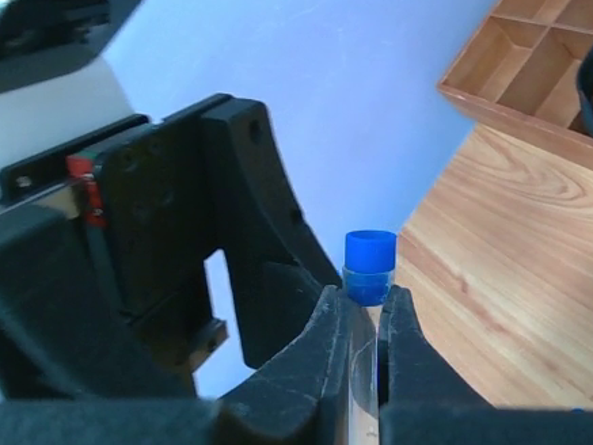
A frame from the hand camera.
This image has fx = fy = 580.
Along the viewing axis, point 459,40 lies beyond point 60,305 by 43.4 cm.
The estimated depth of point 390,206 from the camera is 60.9 cm.
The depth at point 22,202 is 15.3 cm.
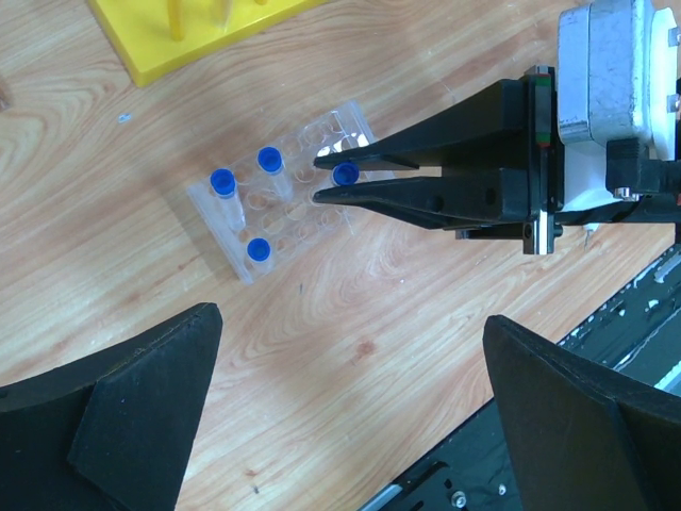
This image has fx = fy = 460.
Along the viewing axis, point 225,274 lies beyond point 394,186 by 10.6 cm.
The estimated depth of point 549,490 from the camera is 9.6 cm.
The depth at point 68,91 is 30.2 cm.
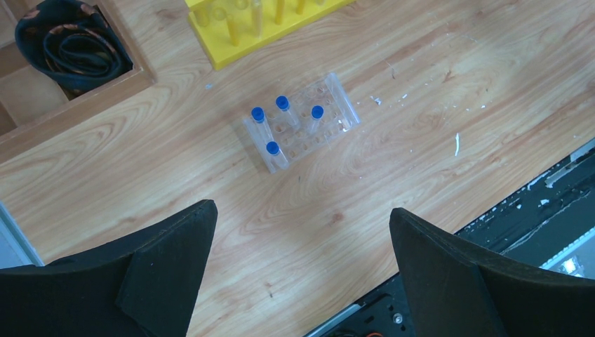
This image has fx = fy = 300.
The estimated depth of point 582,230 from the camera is 47.0 cm.
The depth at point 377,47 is 43.0 cm.
